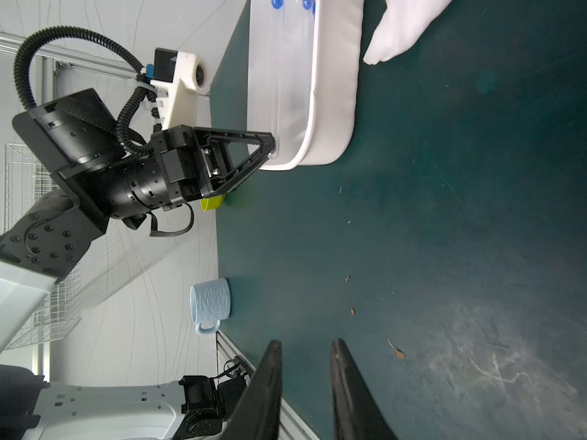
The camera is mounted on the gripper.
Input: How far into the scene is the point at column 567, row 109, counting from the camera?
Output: 129 mm.
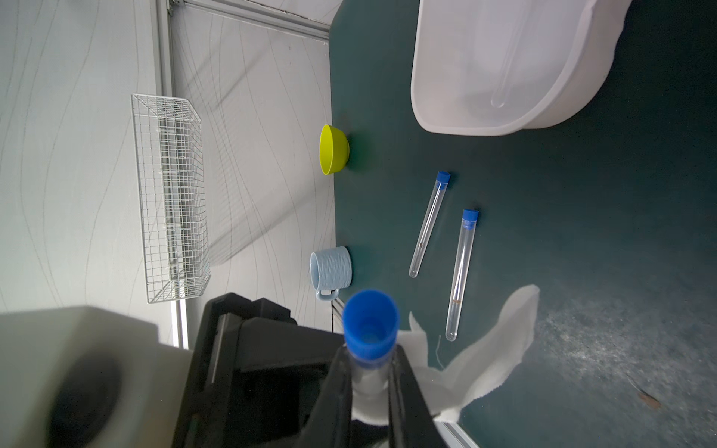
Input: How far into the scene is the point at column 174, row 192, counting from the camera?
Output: 579 mm.
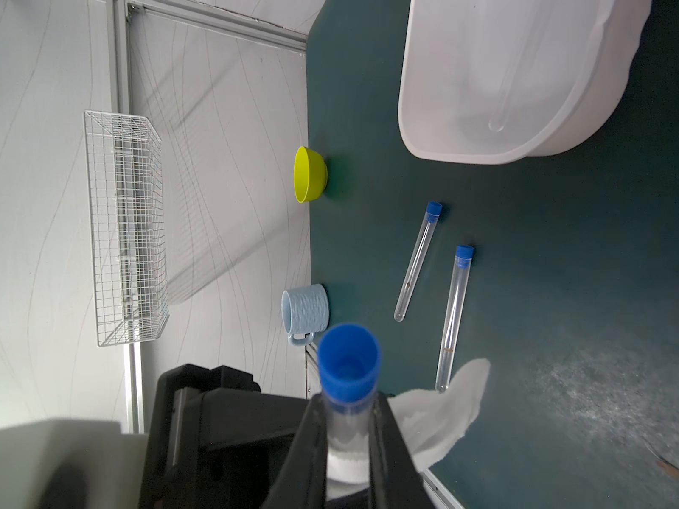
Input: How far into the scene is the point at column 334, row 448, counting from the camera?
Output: 92 mm.
